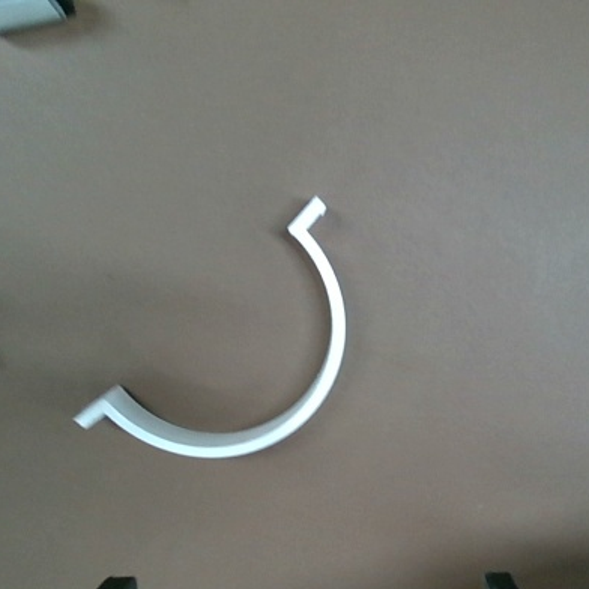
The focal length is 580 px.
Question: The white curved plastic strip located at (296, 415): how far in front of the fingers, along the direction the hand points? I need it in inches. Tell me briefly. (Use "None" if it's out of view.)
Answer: Close to 7.6 inches.

